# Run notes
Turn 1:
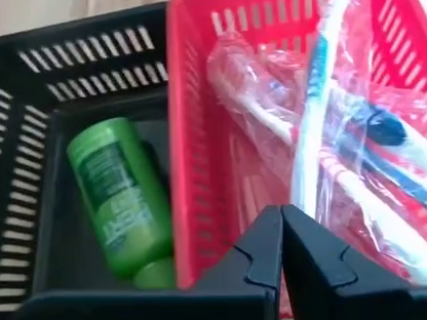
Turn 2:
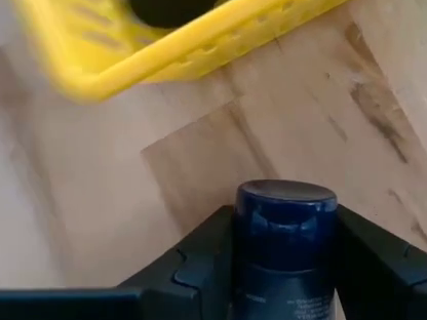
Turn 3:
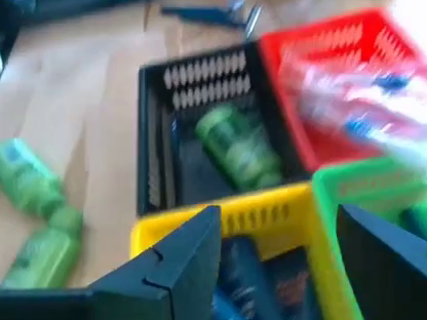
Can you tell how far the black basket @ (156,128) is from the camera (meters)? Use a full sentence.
The estimated depth of the black basket @ (156,128) from the camera is 0.282 m.
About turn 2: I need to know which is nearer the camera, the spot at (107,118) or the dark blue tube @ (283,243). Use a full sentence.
Of the dark blue tube @ (283,243) and the spot at (107,118), the one nearer the lens is the dark blue tube @ (283,243).
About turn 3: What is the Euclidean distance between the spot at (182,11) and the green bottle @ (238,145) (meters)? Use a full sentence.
Between the spot at (182,11) and the green bottle @ (238,145), the distance is 0.266 m.
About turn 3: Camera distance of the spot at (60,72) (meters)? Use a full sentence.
The scene depth at the spot at (60,72) is 0.427 m.
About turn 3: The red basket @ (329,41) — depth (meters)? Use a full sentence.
The camera sees the red basket @ (329,41) at a depth of 0.296 m.
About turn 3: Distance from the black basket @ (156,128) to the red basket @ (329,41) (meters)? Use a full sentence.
The red basket @ (329,41) and the black basket @ (156,128) are 0.176 m apart.
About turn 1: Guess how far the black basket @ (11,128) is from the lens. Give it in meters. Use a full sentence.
The z-distance from the camera to the black basket @ (11,128) is 0.195 m.
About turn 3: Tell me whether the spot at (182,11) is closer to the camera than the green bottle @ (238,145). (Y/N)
N
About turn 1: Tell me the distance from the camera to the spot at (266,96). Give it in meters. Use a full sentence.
The estimated depth of the spot at (266,96) from the camera is 0.155 m.
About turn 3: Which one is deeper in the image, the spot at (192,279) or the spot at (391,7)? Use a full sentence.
Out of the spot at (391,7) and the spot at (192,279), the one further from the camera is the spot at (391,7).
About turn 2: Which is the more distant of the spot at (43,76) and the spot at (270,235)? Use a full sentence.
Comparing the spot at (43,76) with the spot at (270,235), the object at greater depth is the spot at (43,76).
